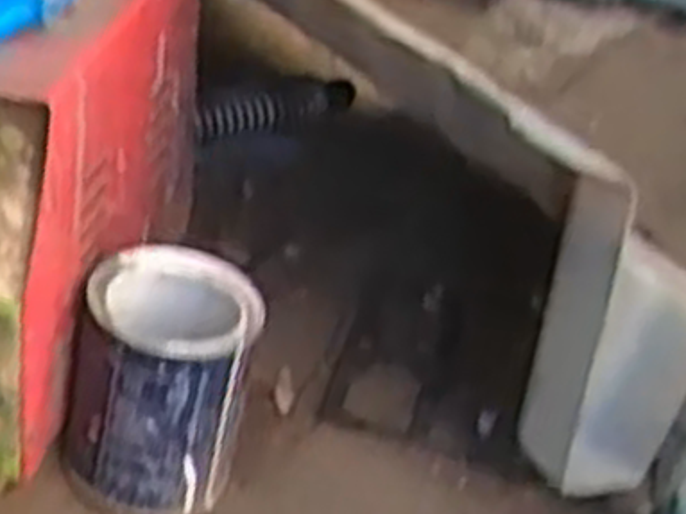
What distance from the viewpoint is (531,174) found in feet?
3.864

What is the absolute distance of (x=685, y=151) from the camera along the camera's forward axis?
1387 mm

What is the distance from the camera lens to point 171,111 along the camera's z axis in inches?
39.64

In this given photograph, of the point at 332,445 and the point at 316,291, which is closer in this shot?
the point at 332,445

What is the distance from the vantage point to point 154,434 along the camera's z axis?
843 millimetres

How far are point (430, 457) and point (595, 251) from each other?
223 mm

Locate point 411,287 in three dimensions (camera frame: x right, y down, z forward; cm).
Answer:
(5.0, 2.3, 111.2)

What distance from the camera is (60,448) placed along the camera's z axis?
2.928ft

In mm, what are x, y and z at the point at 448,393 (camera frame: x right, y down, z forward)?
(72, 94, 1018)

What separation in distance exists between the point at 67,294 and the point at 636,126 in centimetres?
72.1

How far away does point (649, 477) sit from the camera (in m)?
0.971

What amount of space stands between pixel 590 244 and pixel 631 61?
0.673 metres

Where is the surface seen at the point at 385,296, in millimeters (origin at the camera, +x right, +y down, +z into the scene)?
(32, 30, 1112)

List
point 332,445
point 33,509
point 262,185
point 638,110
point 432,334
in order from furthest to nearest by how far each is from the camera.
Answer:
1. point 638,110
2. point 262,185
3. point 432,334
4. point 332,445
5. point 33,509

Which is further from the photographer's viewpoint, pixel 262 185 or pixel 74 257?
pixel 262 185

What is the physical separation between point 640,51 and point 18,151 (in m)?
0.827

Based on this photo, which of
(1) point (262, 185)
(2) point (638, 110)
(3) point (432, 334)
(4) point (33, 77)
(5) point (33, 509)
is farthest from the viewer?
(2) point (638, 110)

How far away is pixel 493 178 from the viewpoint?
1.200 metres

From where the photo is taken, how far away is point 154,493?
0.873 meters

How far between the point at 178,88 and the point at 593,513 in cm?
40.1

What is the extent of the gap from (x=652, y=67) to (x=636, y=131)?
0.075 metres

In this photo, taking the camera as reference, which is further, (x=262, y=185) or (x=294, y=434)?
(x=262, y=185)

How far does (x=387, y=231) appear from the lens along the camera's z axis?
1.170m
